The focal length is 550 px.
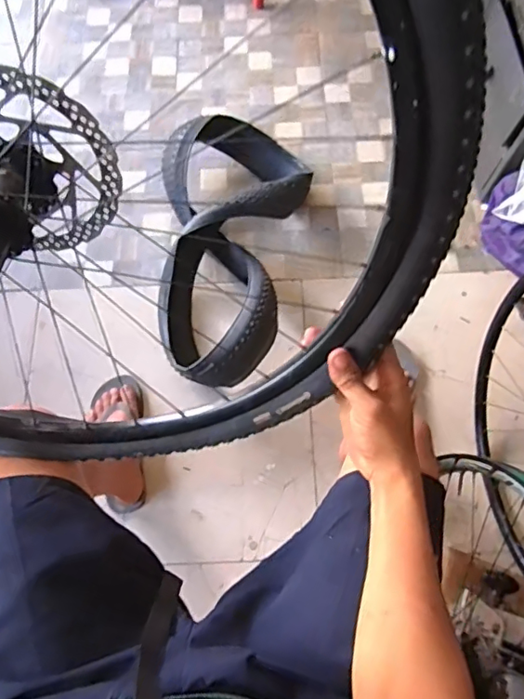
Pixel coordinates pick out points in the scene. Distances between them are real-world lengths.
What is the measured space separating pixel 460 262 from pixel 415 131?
988 mm

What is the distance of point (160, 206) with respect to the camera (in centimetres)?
139.3

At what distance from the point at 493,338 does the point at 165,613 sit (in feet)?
2.533

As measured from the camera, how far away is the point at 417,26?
0.301 metres

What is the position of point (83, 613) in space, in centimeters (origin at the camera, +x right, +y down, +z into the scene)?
(-18.0, 26.6, 55.5)

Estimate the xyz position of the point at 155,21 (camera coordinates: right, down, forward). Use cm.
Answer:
(-30.7, -94.4, 158.6)

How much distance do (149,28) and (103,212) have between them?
1393 mm

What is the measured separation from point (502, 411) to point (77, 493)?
862 millimetres

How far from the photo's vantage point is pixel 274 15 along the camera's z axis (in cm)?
160.2

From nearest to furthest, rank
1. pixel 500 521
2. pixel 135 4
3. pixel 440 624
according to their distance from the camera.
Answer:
pixel 440 624 < pixel 500 521 < pixel 135 4

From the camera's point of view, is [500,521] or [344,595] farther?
[500,521]

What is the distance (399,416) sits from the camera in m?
0.496

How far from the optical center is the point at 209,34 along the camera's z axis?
1.580 m

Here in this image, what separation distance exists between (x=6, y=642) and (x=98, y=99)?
53.60 inches

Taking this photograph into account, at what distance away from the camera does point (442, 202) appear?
1.273 ft

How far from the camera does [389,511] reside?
477mm

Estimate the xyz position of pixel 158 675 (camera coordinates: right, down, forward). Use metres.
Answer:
(-0.091, 0.287, 0.485)

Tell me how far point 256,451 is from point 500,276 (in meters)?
0.668

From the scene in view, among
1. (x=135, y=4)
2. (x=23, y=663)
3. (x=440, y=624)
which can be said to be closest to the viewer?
(x=440, y=624)

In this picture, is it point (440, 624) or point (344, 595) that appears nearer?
point (440, 624)

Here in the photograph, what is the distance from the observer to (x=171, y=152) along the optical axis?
1244 millimetres

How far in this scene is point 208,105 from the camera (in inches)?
57.34

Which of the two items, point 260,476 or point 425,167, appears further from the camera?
point 260,476
